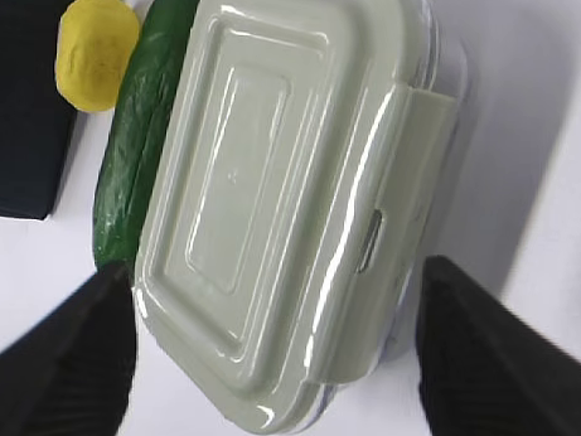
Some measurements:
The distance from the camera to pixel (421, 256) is 20.9 cm.
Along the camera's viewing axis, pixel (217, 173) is 19.9 cm out.
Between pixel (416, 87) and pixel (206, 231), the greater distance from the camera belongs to pixel (206, 231).
